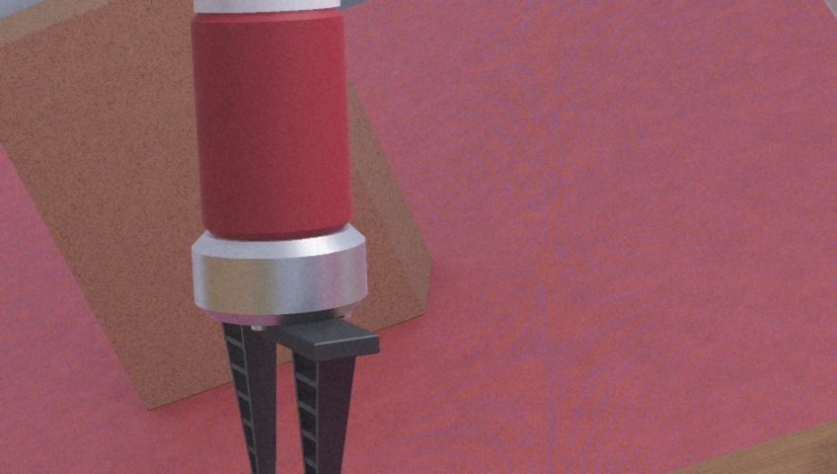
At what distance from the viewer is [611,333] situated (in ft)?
9.49

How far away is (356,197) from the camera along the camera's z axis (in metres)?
3.16

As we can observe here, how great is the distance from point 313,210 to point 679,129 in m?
3.02

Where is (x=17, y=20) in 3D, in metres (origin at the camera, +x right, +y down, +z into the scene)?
(-0.720, -0.389, 3.222)

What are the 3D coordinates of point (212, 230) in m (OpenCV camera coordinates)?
(-0.066, -0.002, 0.576)

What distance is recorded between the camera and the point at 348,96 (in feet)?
10.70

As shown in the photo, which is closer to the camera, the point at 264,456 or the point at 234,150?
the point at 234,150

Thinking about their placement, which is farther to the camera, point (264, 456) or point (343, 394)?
point (264, 456)

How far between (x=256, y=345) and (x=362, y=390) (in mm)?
2474

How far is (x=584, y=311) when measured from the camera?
3.00 meters

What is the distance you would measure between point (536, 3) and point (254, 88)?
4189mm

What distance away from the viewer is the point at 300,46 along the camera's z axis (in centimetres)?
55.9

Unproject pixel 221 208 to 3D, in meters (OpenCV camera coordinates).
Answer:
(-0.063, -0.009, 0.571)

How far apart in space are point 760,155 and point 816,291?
1.894ft

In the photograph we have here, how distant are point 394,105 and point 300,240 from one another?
3866 mm

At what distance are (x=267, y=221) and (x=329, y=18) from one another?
6.7 centimetres

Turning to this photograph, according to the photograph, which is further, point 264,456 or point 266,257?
point 264,456

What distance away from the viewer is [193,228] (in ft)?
10.51

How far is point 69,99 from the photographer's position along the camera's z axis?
3.12 metres

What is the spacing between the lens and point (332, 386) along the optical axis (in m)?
0.56

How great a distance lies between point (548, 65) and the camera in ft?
13.80
